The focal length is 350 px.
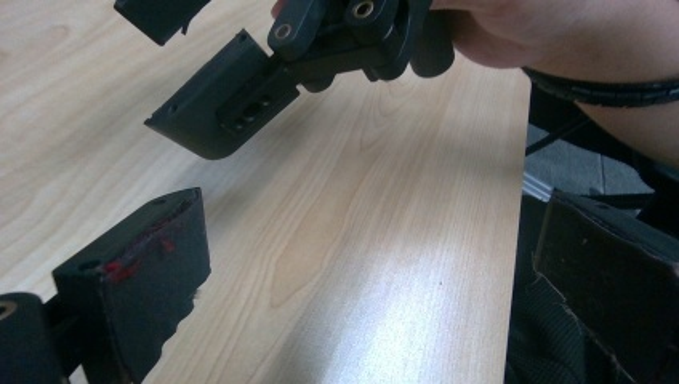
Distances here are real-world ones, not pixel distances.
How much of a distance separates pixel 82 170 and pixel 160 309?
16.5cm

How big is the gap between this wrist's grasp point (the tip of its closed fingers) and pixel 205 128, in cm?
5.7

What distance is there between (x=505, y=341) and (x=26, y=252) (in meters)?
0.247

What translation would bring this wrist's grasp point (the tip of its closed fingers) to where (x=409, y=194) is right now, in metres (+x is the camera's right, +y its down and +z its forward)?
(0.039, -0.006, 0.128)

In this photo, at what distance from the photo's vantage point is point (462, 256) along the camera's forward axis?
0.732 ft

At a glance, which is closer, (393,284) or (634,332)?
(634,332)

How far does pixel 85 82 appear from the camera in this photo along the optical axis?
0.220 m

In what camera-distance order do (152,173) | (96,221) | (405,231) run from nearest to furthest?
(96,221), (152,173), (405,231)

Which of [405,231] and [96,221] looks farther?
[405,231]

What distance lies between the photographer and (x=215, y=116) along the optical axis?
0.102 metres

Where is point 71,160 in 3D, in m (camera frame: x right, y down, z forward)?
(-0.146, -0.017, 0.188)

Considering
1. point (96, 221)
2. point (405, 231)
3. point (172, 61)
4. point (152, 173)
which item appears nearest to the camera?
point (96, 221)

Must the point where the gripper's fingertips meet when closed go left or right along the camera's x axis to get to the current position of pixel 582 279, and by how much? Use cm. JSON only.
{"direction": "right", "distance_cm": 4.5}

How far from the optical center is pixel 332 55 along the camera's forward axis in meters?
0.093

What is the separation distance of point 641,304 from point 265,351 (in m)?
0.143

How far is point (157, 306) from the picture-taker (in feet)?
0.209

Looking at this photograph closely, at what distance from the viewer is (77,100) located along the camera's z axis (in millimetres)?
211

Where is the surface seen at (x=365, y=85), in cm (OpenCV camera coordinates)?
(2.2, -9.2, 29.9)

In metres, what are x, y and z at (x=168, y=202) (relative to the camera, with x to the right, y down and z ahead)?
(-0.037, 0.002, 0.075)

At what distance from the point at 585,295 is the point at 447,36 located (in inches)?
5.48

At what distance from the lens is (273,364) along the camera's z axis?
0.159 metres

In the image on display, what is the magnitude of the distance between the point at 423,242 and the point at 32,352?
19.9cm

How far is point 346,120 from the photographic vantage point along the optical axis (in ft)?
0.876

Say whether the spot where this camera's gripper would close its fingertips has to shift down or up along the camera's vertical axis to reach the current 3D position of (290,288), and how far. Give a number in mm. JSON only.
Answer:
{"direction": "down", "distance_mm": 43}

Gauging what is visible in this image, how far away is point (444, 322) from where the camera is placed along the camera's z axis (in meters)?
0.194

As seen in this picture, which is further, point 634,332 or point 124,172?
point 124,172

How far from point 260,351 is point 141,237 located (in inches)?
4.69
